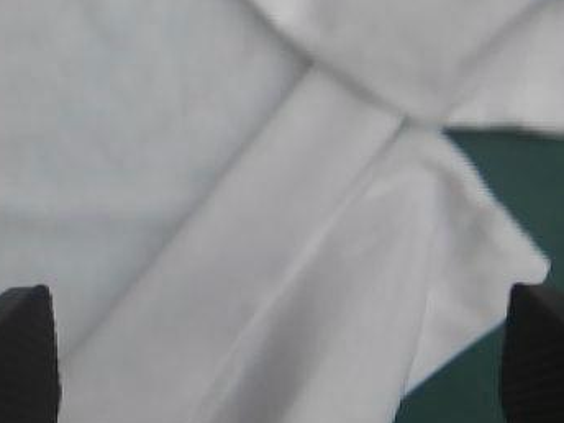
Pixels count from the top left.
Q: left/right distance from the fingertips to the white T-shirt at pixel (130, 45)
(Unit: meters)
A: 0.06 m left
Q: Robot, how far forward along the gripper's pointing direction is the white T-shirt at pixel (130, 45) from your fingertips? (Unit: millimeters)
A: 208 mm
